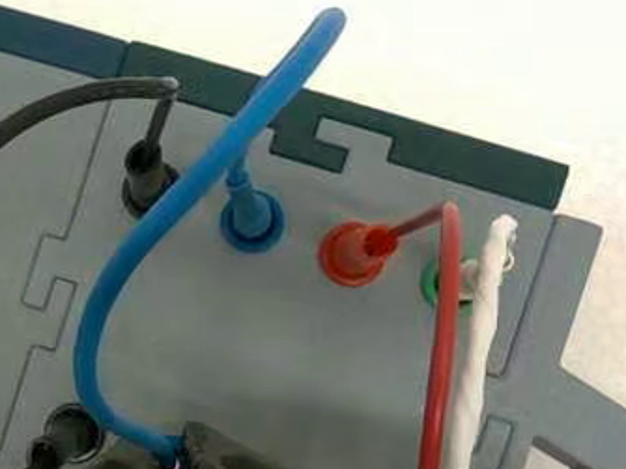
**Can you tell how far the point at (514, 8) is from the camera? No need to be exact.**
11 inches.

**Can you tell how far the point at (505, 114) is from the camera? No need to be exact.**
11 inches.

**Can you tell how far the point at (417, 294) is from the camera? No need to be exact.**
7 inches.

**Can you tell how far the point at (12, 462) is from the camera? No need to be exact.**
7 inches.

